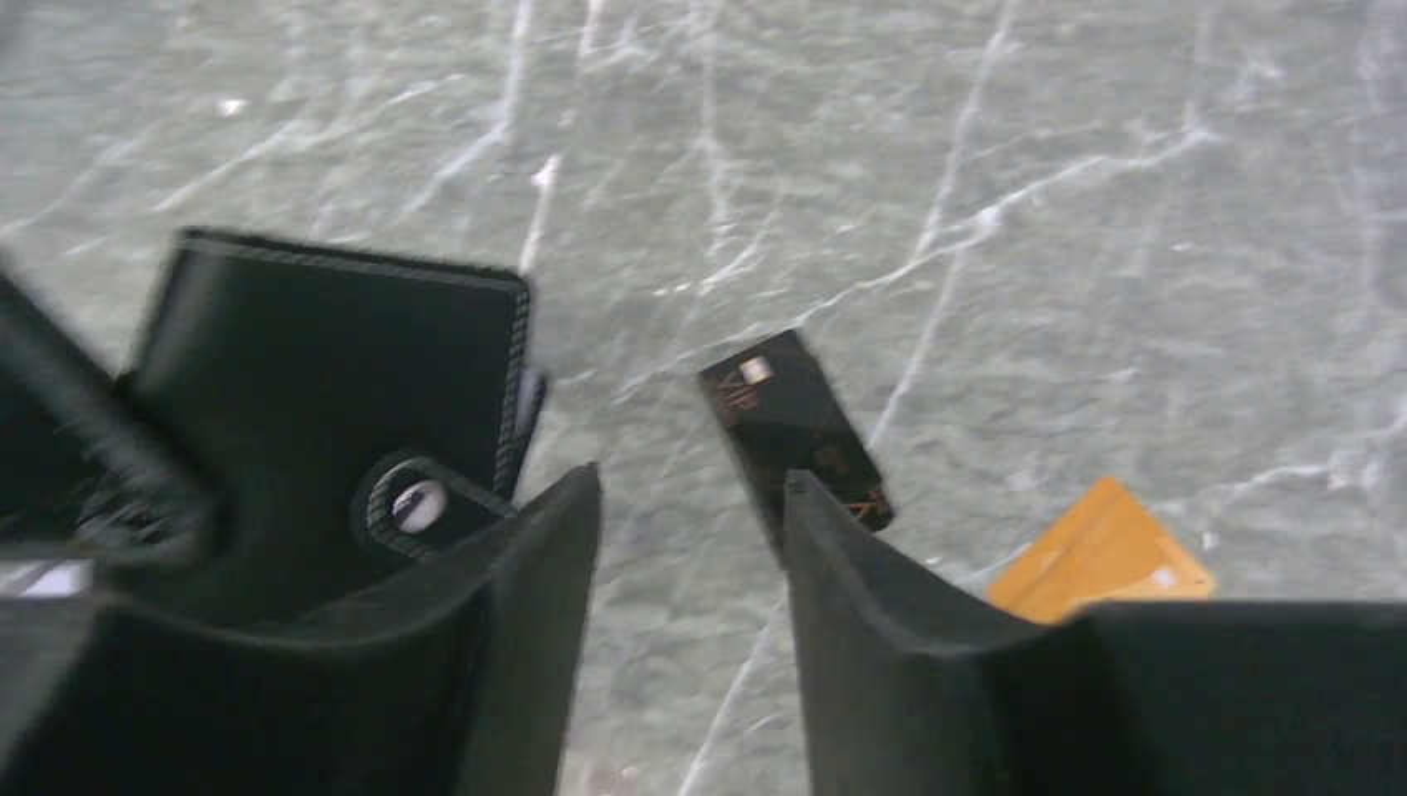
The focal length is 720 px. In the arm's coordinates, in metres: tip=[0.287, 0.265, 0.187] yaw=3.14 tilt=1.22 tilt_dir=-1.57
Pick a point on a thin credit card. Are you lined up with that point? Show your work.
Thin credit card: at (774, 405)
Going straight down, the gripper lands at: (712, 574)
Error right in the image ~ 0.029 m
Error up in the image ~ 0.077 m
Image right, in the arm's axes = (cos(yaw), sin(yaw)) = (cos(3.14), sin(3.14)) = (-1.000, 0.002)
Image up, in the arm's axes = (-sin(yaw), cos(yaw)) = (-0.002, -1.000)
Move = error right * image right + error up * image up = 0.029 * (-1.000, 0.002) + 0.077 * (-0.002, -1.000) = (-0.029, -0.077) m
Goal = tip + move = (0.287, 0.265) + (-0.029, -0.077) = (0.258, 0.188) m
Length of the move = sqrt((-0.029)**2 + (-0.077)**2) = 0.082 m
Lined up (within 0.02 m)? 0.082 >= 0.02, so no
